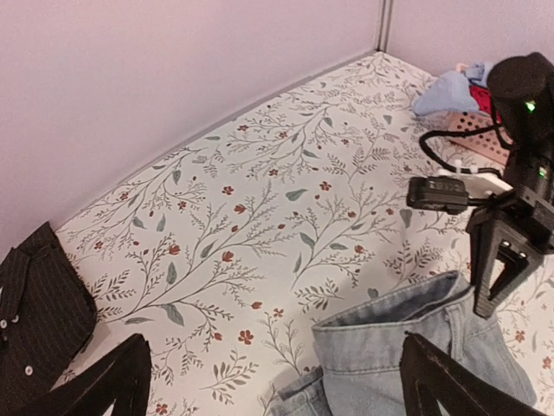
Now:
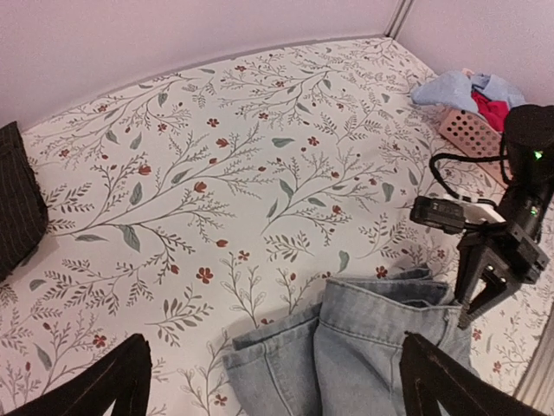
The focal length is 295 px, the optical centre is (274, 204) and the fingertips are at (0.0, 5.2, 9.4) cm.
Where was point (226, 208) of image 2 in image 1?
[255, 271]
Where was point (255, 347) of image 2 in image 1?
[297, 396]
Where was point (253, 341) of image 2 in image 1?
[295, 391]
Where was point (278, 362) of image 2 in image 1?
[321, 406]
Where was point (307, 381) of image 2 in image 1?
out of view
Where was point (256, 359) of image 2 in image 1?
[300, 406]
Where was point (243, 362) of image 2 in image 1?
[289, 411]
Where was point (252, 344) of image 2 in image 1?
[294, 394]
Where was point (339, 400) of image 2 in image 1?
out of view
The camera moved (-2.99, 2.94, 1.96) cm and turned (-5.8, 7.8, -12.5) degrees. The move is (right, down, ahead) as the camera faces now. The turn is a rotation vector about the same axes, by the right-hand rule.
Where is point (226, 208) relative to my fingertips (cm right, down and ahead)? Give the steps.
Match in image 1: (255, 271)
Lens distortion: too large to triangulate
Estimated depth ≈ 32.7 cm
Right of the camera = (x − centre x) × depth ÷ focal length = (226 − 274) × 32.7 ÷ 295 = -5.3 cm
Down from the camera = (y − centre y) × depth ÷ focal length = (208 − 204) × 32.7 ÷ 295 = 0.4 cm
From the fingertips = (right, down, depth) − fingertips = (-5.3, 0.4, 32.7) − (0.0, 5.2, 9.4) = (-5.3, -4.8, 23.3) cm
Between the fingers? no
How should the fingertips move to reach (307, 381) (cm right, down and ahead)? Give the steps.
Match in image 1: out of view, so can't triangulate
Estimated depth ≈ 24.0 cm
Right of the camera ≈ 3.1 cm
Down from the camera ≈ 16.4 cm
From the fingertips = (right, down, depth) − fingertips = (3.1, 16.4, 24.0) − (0.0, 5.2, 9.4) = (3.1, 11.2, 14.6) cm
Between the fingers? no
